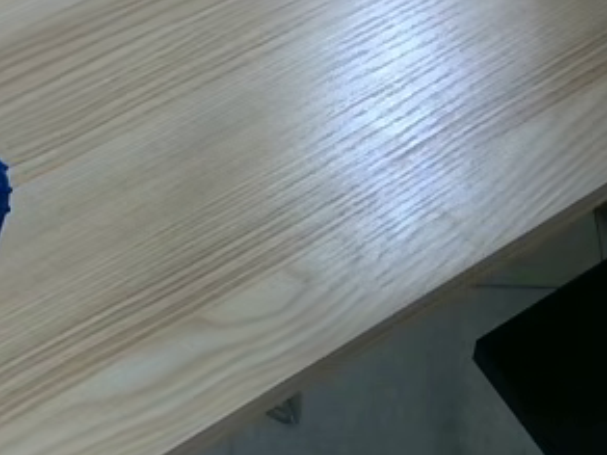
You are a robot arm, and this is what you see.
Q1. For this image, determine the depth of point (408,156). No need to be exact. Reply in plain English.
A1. Point (408,156) sits about 31 centimetres away.

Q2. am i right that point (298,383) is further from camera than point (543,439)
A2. no

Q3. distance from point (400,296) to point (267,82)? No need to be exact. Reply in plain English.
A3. Roughly 11 centimetres.

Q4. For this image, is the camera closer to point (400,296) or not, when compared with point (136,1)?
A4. yes

